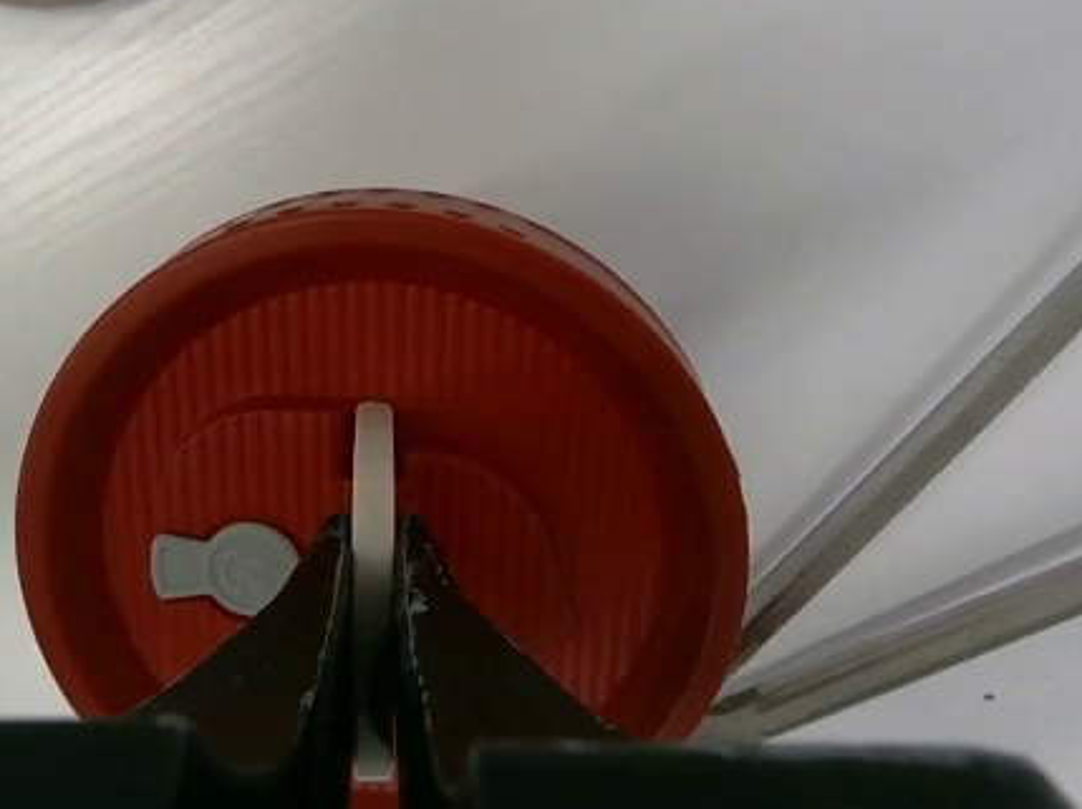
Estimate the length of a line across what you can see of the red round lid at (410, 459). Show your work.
True span ≈ 11.4 cm
Edges: (28, 445), (736, 471)
Apparent span = √((736 − 28)² + (471 − 445)²) = 708 px
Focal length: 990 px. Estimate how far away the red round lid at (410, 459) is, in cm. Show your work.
Depth = focal length × true span ÷ apparent span = 990 × 11.4 ÷ 708 = 15.9 cm
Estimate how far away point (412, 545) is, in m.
0.133
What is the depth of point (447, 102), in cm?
24.2
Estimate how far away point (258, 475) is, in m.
0.161
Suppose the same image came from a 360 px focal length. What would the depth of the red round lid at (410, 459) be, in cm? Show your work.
Depth = focal length × true span ÷ apparent span = 360 × 11.4 ÷ 708 = 5.8 cm
